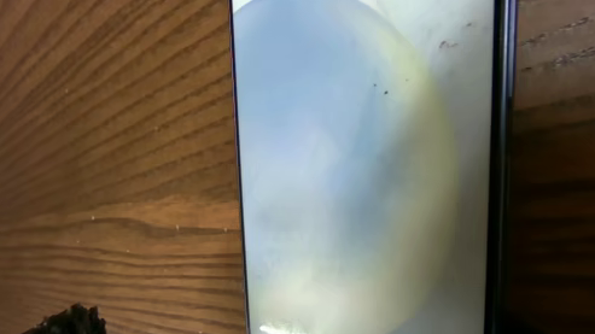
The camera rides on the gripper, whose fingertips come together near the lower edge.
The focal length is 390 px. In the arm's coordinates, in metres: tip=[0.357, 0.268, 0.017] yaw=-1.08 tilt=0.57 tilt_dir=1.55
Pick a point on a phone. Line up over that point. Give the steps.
Phone: at (373, 50)
Spot straight below the gripper: (323, 303)
Gap right in the picture ≈ 0.011 m
Gap up in the picture ≈ 0.068 m
Picture right, in the arm's axes = (cos(yaw), sin(yaw)) = (cos(-1.08), sin(-1.08)) = (0.471, -0.882)
Picture up, in the arm's axes = (-sin(yaw), cos(yaw)) = (0.882, 0.471)
Move = gap right * picture right + gap up * picture up = 0.011 * (0.471, -0.882) + 0.068 * (0.882, 0.471) = (0.065, 0.022) m
New position = tip + move = (0.357, 0.268) + (0.065, 0.022) = (0.422, 0.290) m
Length of the move = sqrt(0.065^2 + 0.022^2) = 0.069 m
Already lined up (within 0.02 m)? 0.069 >= 0.02, so no
